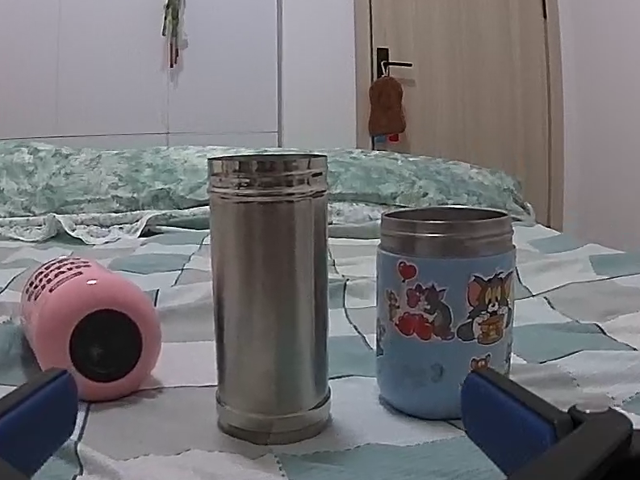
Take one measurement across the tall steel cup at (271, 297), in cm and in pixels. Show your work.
True size ≈ 5.8 cm
Edge pixels: (213, 299), (327, 296)
Apparent size = √((327 − 213)² + (299 − 296)²) = 114 px
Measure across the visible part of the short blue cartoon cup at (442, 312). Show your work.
True size ≈ 7.6 cm
Edge pixels: (377, 312), (513, 314)
Apparent size = √((513 − 377)² + (314 − 312)²) = 136 px
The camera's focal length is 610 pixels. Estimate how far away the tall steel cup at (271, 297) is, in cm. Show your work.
Distance from the camera = focal length × true size ÷ apparent size = 610 × 5.8 ÷ 114 = 31.0 cm
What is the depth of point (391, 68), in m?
2.300
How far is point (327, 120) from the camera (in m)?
2.303
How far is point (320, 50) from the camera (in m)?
2.277
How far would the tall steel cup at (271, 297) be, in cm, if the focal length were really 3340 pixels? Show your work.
Distance from the camera = focal length × true size ÷ apparent size = 3340 × 5.8 ÷ 114 = 169.9 cm
